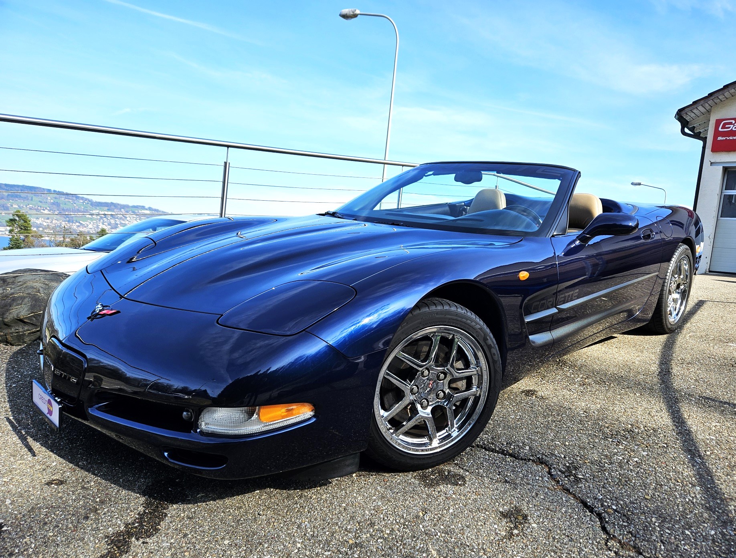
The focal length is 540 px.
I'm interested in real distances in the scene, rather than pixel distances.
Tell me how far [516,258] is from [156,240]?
1.75 meters

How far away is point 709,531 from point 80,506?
1.96 m

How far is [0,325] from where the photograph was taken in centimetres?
314

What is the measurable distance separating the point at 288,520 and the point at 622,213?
230 centimetres

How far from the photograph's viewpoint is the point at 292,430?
1615 millimetres

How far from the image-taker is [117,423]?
5.39 ft

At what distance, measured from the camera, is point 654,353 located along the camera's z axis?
368cm

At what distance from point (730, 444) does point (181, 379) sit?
90.0 inches

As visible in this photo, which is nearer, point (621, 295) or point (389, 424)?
point (389, 424)

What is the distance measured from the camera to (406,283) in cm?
192

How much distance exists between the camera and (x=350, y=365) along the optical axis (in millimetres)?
1689

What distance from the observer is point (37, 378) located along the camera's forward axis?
2.03 metres

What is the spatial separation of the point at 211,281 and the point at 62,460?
820mm

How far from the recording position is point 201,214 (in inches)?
204

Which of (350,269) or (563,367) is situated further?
(563,367)

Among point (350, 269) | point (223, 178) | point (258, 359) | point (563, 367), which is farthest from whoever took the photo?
point (223, 178)

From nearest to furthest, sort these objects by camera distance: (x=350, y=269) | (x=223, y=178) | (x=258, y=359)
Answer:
(x=258, y=359) < (x=350, y=269) < (x=223, y=178)

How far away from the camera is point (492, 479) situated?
1950 millimetres

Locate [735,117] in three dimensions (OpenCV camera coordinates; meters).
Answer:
(9.31, -4.09, 13.68)

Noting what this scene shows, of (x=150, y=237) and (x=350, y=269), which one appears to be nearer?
(x=350, y=269)

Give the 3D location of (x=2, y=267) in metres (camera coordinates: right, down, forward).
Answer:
(-2.60, -0.08, 3.85)

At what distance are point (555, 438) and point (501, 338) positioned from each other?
0.49m

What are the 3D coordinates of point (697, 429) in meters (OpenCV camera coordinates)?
(1.51, 0.69, 2.47)
